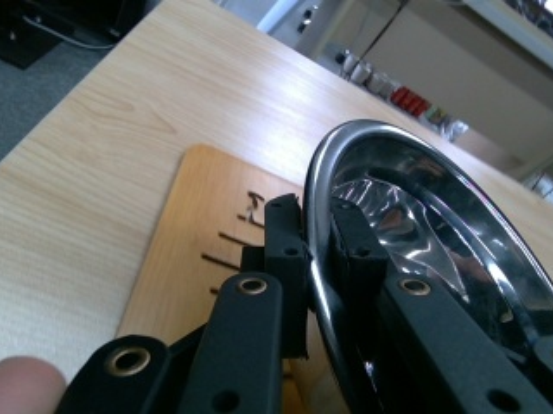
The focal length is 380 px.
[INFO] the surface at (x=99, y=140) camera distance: 18.4cm
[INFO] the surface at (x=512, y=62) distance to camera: 143.6cm
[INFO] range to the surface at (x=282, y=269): 8.0cm
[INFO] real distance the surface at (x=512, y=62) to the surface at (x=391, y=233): 162.5cm
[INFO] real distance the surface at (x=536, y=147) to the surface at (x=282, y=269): 196.6cm
